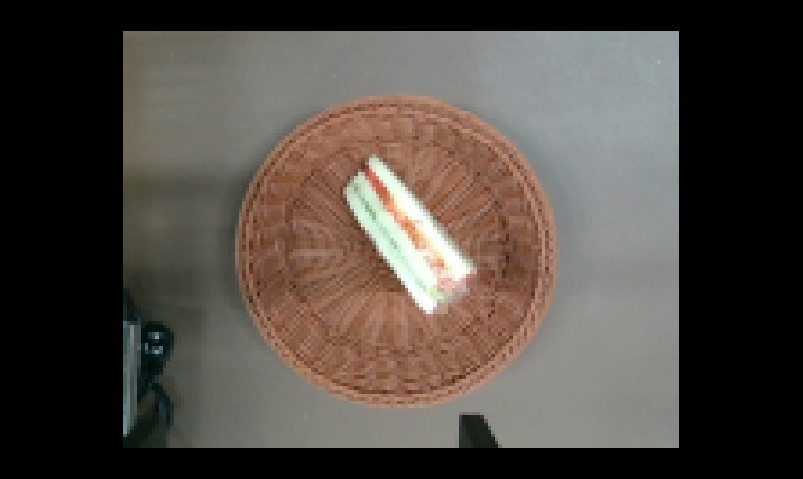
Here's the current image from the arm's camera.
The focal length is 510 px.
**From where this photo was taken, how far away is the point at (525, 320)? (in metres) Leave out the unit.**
0.473

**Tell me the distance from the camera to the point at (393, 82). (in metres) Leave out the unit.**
0.482

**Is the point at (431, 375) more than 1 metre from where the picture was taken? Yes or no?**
no

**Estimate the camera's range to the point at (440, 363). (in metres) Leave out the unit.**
0.511

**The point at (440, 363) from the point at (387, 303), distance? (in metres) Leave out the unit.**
0.079

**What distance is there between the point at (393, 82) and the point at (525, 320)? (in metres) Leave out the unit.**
0.256

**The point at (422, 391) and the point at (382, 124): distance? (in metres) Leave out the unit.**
0.258

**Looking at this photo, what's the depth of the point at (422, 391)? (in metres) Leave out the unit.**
0.500

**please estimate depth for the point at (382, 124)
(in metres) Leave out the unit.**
0.455

